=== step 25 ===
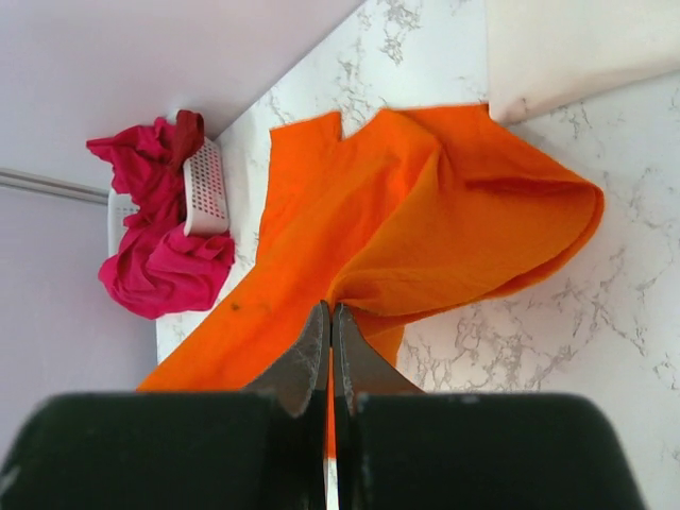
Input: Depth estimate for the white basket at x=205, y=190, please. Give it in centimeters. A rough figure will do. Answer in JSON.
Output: {"result_cm": 73}
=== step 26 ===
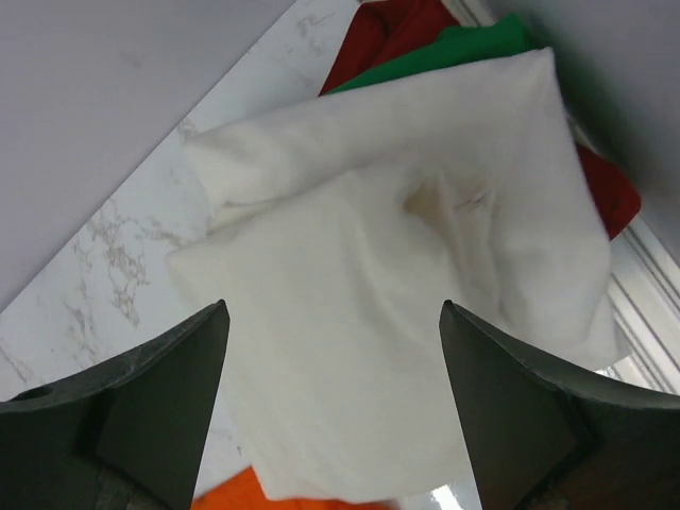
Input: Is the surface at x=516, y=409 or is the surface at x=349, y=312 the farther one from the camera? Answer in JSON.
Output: {"result": "surface at x=349, y=312"}
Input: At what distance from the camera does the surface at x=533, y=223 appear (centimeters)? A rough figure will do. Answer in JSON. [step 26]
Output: {"result_cm": 20}
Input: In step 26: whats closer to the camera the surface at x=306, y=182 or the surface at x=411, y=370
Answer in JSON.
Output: {"result": "surface at x=411, y=370"}
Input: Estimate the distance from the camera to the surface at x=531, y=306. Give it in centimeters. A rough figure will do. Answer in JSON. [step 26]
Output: {"result_cm": 20}
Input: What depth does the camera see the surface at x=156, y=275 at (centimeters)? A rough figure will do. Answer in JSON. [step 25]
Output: {"result_cm": 77}
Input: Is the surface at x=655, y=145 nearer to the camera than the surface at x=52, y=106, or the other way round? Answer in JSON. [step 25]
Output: {"result": "surface at x=655, y=145"}
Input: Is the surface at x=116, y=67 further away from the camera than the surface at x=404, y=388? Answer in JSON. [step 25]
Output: {"result": true}
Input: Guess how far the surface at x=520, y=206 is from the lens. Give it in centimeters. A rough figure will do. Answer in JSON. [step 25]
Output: {"result_cm": 39}
